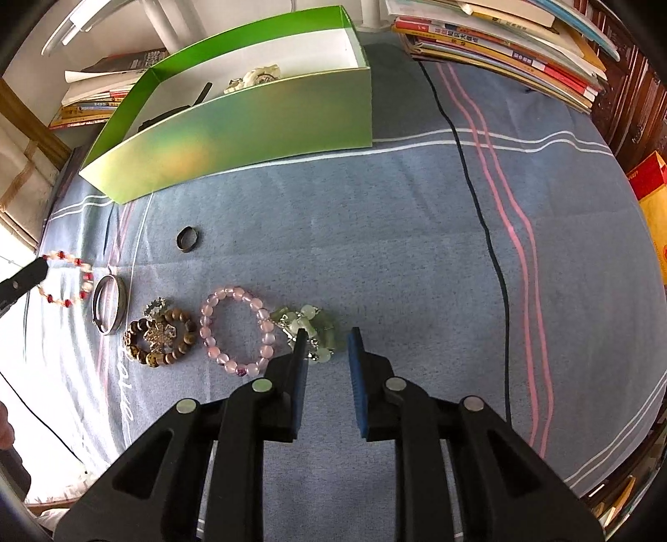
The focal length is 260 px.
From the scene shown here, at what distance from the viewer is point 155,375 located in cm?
15.1

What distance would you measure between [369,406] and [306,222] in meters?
0.130

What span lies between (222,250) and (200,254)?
0.021m

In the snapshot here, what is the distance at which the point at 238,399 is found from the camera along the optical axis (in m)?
0.061

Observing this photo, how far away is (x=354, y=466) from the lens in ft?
0.389

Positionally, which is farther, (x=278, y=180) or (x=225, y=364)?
(x=278, y=180)

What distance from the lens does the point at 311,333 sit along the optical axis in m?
0.133

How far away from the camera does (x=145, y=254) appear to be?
0.609 feet

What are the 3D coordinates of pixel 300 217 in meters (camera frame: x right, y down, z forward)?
(-0.020, -0.036, 0.173)

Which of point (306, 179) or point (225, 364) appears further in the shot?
point (306, 179)

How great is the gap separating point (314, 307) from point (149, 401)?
0.508 feet

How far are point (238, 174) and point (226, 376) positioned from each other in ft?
0.514

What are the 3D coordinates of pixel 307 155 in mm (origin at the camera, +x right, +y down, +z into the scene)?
(-18, -92, 190)

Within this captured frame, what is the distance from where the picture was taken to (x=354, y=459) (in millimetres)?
120

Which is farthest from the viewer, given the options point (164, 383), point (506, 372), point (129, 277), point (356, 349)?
point (129, 277)

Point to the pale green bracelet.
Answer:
(319, 327)

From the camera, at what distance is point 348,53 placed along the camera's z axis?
0.736 feet

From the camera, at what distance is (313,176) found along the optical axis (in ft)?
0.597
